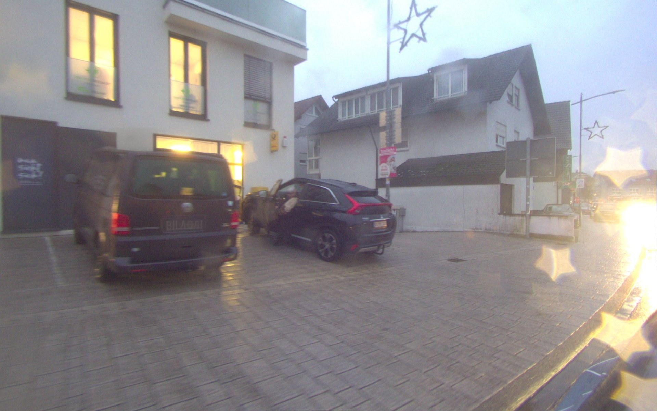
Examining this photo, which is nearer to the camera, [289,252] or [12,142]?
[289,252]

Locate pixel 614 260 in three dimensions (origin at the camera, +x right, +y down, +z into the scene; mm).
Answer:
(7805, 1519, 9123)

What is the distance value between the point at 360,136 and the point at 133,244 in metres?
21.2

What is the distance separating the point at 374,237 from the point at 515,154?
10.3 meters

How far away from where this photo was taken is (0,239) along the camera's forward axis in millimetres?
7865

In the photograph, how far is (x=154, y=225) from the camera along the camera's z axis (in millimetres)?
4576

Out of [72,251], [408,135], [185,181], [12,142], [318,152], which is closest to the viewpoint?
[185,181]

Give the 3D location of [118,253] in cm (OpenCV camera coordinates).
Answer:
(-263, 64, 435)

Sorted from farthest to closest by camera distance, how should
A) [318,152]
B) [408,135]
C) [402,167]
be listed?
[318,152], [408,135], [402,167]

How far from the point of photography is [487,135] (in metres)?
18.3

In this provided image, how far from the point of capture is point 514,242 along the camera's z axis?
1182cm

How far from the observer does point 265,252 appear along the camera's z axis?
735 centimetres

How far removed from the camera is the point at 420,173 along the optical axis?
17932mm

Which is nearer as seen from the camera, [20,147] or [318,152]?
[20,147]

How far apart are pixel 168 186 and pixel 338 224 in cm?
342

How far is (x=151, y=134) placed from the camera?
10057 mm

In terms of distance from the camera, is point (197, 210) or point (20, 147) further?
point (20, 147)

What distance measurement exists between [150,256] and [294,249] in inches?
146

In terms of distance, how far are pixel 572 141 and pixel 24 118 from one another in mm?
37385

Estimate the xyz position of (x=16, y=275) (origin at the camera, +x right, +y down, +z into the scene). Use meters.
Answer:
(-4.42, 1.02, 4.89)

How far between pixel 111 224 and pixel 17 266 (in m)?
2.37

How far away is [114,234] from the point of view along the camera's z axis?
441 centimetres

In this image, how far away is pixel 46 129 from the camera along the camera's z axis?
8523 millimetres
